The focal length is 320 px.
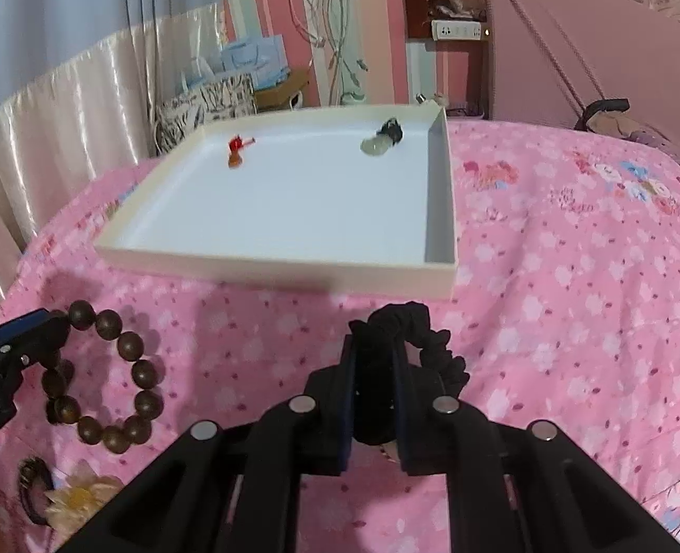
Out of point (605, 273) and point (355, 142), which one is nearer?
point (605, 273)

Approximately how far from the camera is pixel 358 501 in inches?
5.13

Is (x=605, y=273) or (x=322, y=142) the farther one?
(x=322, y=142)

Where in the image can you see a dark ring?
(35, 489)

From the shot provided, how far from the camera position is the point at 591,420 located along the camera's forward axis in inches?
4.93

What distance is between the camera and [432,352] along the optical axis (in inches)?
4.66

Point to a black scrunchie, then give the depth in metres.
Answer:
(413,329), 0.120 metres

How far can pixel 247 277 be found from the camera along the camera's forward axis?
0.223m

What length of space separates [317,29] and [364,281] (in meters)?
0.934

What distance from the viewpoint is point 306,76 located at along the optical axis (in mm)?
850

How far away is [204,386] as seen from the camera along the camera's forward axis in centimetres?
18.6

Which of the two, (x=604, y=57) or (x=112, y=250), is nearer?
(x=112, y=250)

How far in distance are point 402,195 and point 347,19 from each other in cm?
81.9

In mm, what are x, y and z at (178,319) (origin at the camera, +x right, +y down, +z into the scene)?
(-123, 34, 224)

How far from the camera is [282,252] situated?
0.251m

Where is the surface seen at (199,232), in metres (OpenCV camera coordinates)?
(-0.134, -0.040, 0.286)

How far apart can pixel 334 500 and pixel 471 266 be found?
0.561 ft

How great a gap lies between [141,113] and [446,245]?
62.0 cm

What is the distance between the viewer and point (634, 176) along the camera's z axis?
0.235 meters
